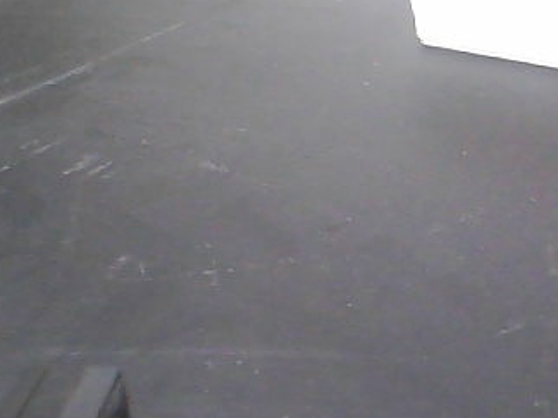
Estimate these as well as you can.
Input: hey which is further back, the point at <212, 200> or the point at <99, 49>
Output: point at <99, 49>
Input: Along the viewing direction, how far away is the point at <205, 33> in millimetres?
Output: 535
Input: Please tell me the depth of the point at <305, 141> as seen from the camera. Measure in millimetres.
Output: 386
